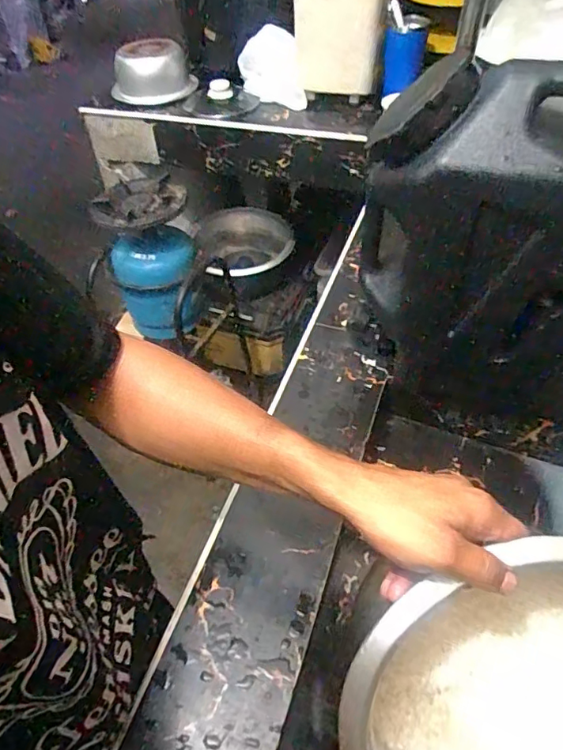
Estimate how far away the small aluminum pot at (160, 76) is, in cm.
134.3
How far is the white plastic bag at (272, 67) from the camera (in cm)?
126.4
